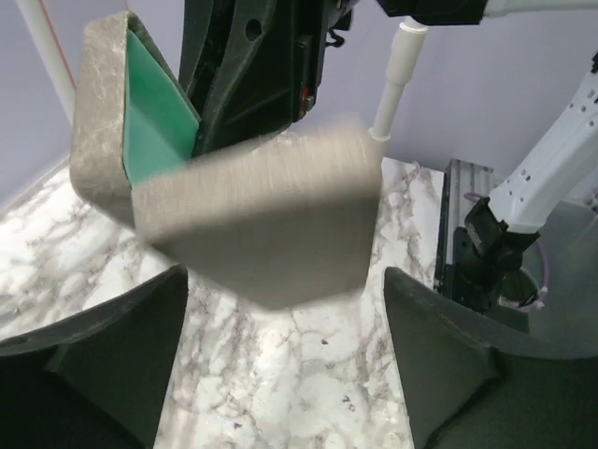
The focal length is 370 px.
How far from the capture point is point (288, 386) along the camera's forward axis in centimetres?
46.4

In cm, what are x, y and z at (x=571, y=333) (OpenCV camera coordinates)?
(40.5, 15.7, 54.5)

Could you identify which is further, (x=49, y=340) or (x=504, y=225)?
(x=504, y=225)

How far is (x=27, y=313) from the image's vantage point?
0.49 m

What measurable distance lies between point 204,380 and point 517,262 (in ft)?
1.48

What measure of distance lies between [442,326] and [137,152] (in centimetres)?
10.6

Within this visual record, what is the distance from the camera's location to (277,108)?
0.699 ft

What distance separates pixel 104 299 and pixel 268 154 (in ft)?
1.72

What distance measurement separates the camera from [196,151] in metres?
0.18

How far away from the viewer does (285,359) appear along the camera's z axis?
0.49 metres

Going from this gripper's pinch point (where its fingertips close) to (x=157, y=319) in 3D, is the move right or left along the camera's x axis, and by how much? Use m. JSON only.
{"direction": "left", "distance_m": 0.039}

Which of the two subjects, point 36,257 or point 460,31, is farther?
point 460,31

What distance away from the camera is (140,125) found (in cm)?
12.7

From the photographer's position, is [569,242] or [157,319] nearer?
[157,319]

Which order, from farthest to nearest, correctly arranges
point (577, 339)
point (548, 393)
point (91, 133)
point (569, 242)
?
point (569, 242) > point (577, 339) > point (91, 133) > point (548, 393)

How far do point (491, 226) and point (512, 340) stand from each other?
1.525 feet

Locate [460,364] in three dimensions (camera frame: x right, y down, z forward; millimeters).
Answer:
(34, 29, 79)

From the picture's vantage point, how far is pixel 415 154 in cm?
81.6

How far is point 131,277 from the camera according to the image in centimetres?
54.7

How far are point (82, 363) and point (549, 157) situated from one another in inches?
18.60

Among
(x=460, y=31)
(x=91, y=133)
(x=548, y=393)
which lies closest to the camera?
(x=548, y=393)

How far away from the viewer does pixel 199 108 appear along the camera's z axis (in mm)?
186

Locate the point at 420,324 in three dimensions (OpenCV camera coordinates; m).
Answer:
(0.034, 0.027, 0.104)

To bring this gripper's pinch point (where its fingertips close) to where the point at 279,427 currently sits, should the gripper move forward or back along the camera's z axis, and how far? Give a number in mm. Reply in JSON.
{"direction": "forward", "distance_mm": 282}

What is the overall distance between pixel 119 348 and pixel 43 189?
0.70m

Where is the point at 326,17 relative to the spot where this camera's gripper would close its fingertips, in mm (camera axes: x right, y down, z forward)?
(20, -133, 46)

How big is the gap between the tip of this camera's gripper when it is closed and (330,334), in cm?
39.2
